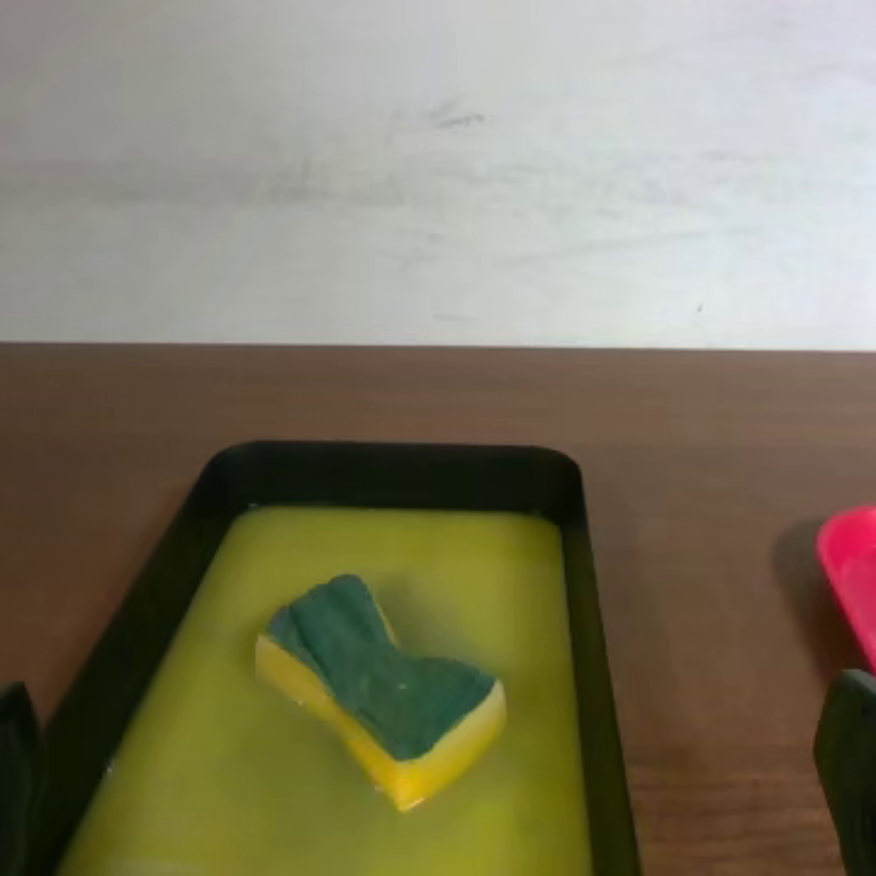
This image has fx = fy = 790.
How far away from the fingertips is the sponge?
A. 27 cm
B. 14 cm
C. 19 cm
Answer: C.
